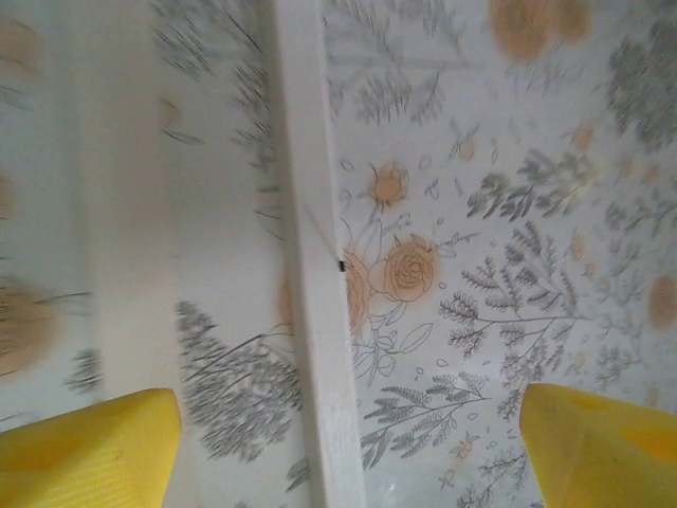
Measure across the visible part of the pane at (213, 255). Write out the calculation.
Physical span ≈ 3.7 cm
Endpoints: (177, 259), (282, 248)
Span in the image = √((282 - 177)² + (259 - 248)²) = 106 px
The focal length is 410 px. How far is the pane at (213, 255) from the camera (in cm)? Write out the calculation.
Distance from the camera = focal length · physical span / span in the image = 410 · 3.7 / 106 = 14.3 cm
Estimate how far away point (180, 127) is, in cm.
13.7
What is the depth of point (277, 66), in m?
0.151
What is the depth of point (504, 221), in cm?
20.9
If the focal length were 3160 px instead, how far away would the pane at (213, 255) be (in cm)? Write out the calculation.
Distance from the camera = focal length · physical span / span in the image = 3160 · 3.7 / 106 = 110.3 cm
